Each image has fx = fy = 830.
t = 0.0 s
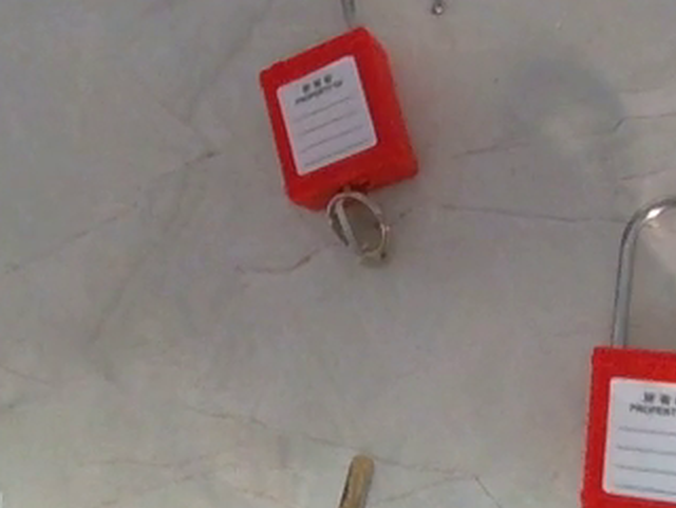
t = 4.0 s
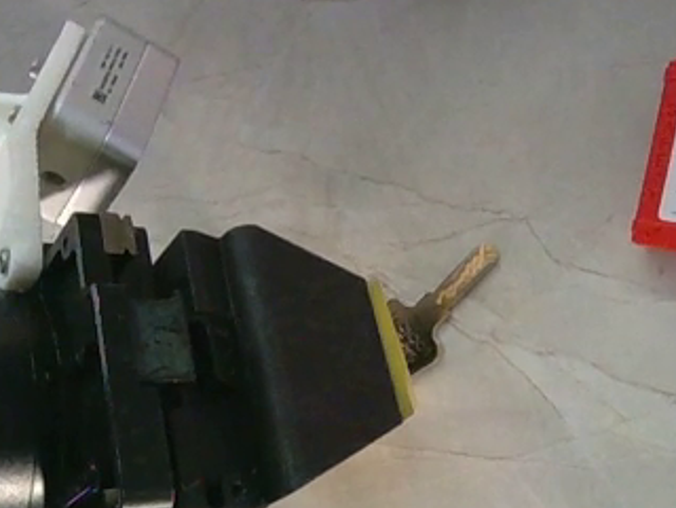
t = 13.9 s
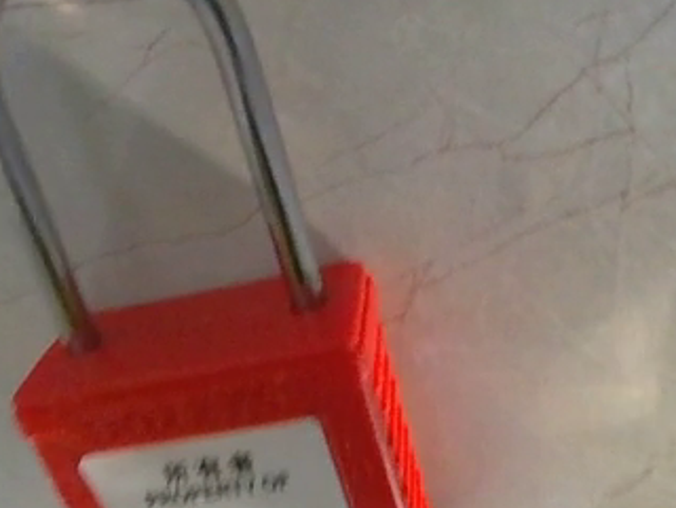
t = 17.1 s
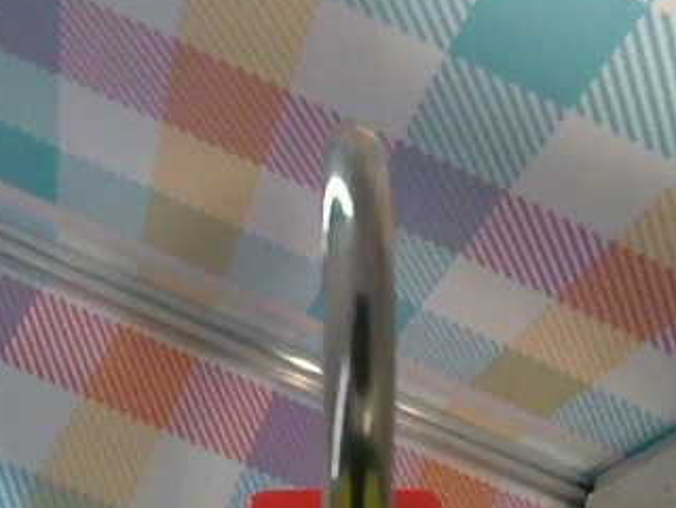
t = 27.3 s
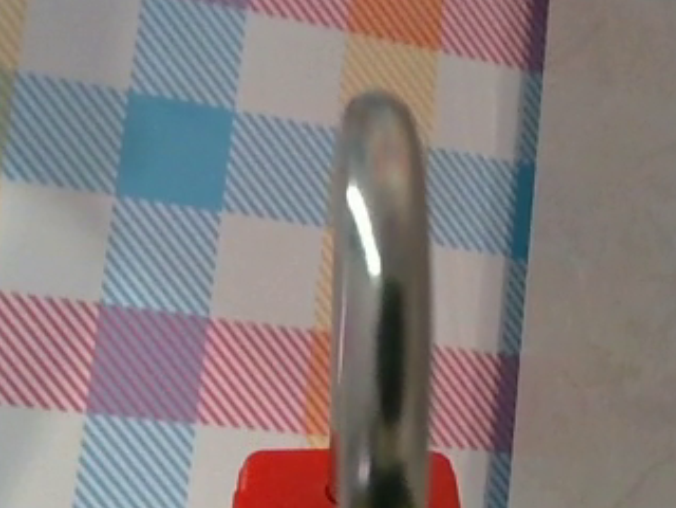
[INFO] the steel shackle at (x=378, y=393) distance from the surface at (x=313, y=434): 655mm
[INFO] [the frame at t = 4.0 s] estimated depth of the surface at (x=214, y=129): 294mm
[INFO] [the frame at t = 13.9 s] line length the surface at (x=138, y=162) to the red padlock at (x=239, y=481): 38mm
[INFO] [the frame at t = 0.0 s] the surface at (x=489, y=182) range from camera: 258mm
